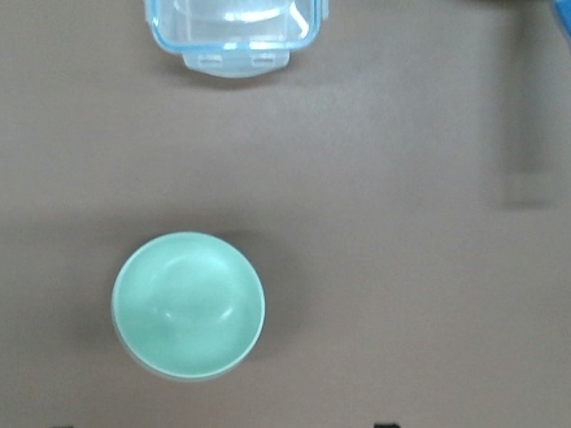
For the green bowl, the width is 5.4 in.
